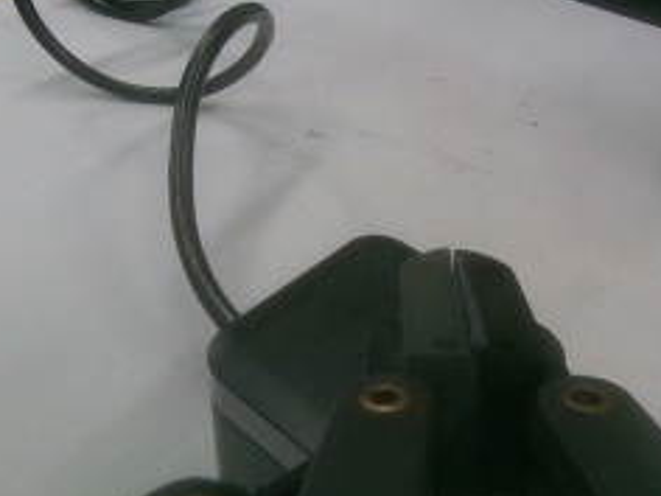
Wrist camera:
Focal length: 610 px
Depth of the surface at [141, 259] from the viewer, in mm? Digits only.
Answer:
222
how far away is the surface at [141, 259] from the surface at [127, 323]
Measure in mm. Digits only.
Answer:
30
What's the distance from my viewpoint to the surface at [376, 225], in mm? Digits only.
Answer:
249
